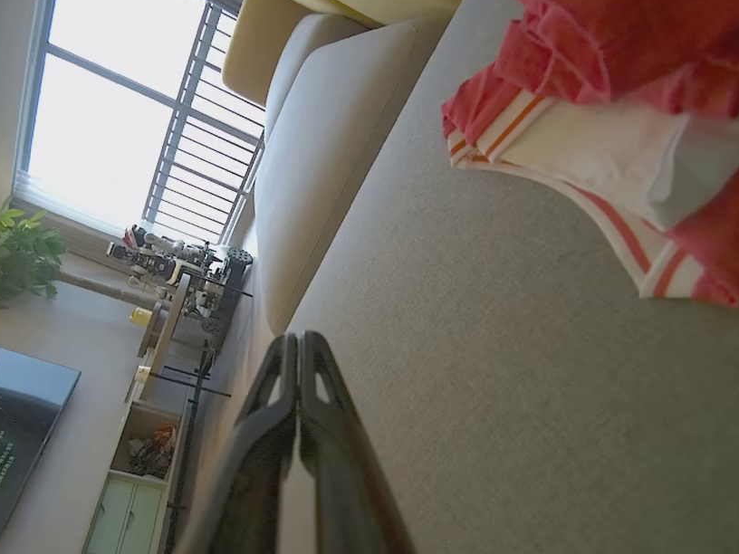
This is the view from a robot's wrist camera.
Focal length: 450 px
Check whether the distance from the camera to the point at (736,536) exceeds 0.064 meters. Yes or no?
Yes.

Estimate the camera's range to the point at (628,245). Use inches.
6.8

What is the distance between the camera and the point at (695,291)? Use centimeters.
14.7

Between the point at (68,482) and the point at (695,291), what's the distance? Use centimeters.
297.2

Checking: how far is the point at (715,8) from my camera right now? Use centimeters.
11.7

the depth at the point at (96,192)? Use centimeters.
391.5

